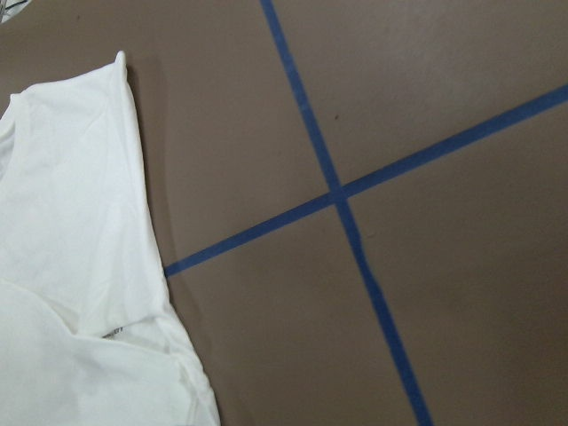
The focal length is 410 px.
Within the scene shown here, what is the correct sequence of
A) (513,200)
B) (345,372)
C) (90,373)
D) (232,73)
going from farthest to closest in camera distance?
(90,373) > (232,73) > (345,372) > (513,200)

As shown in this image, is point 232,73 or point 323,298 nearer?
point 323,298

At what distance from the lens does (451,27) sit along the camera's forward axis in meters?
0.284

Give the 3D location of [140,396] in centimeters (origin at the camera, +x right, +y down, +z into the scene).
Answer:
(-12.5, 16.0, 35.6)

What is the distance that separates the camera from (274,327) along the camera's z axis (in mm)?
315

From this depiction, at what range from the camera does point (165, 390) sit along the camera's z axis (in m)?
0.345

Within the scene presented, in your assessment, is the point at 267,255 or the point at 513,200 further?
the point at 267,255

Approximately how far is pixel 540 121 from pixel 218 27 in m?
0.275

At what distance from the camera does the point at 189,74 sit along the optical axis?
0.384 m

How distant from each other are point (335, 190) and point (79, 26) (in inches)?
14.62

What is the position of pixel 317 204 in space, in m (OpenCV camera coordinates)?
(0.024, -0.005, 0.312)

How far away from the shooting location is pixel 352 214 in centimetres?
29.8

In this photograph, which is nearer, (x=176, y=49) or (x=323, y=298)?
(x=323, y=298)

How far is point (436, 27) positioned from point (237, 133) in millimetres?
172

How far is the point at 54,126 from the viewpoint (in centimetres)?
46.2

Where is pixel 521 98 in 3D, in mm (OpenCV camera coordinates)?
(150, -72, 260)

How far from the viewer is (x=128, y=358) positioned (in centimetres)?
36.8

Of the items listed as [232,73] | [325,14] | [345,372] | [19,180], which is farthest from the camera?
[19,180]

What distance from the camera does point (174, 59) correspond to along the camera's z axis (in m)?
0.395

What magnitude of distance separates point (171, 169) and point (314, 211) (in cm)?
14.9

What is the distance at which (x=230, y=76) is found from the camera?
36.3cm

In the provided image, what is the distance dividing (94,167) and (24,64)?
0.674ft

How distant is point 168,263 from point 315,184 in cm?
15.4
